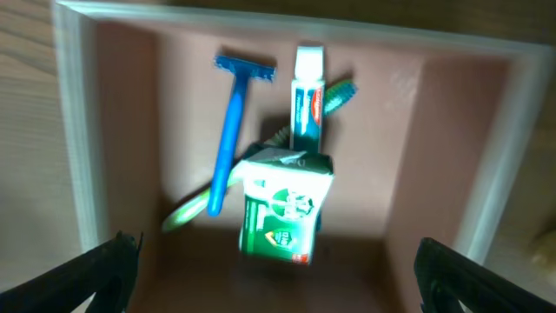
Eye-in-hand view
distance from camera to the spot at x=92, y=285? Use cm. The z-distance from the camera to the spot at x=92, y=285 is 7.3 cm.
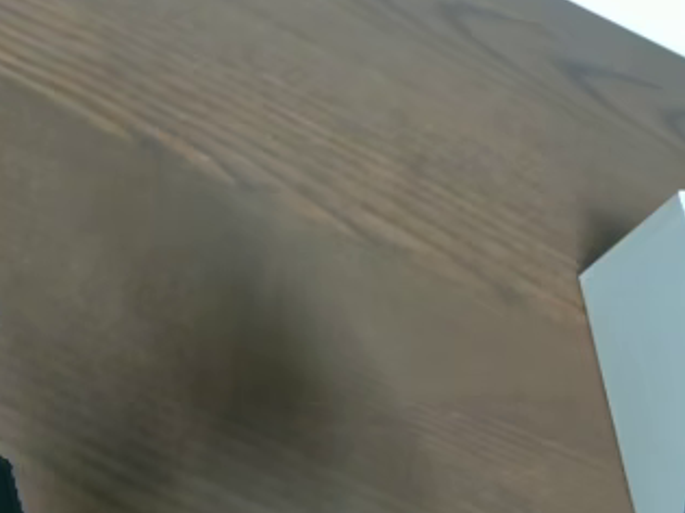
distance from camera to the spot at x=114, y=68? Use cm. The z-distance from the camera to the spot at x=114, y=68 is 41.1 cm.
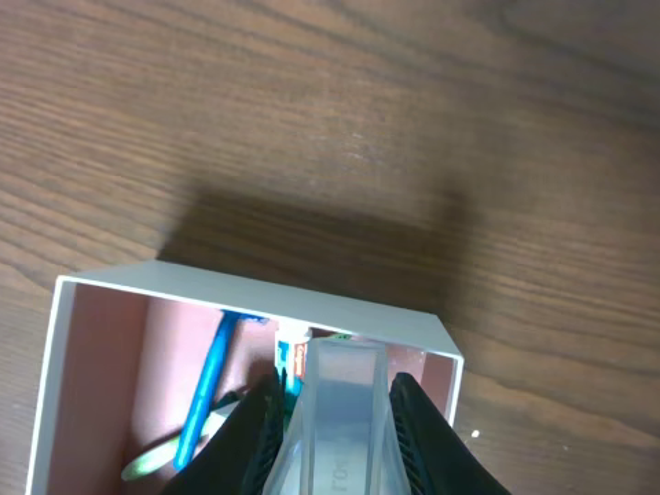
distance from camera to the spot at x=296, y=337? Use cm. The z-distance from the camera to the spot at x=296, y=337 is 26.1 cm.
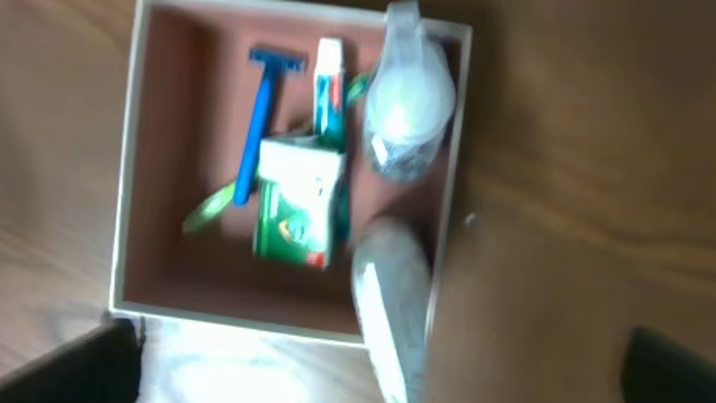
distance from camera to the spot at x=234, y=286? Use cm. The z-distance from the camera to the spot at x=234, y=286 is 39.1 cm.
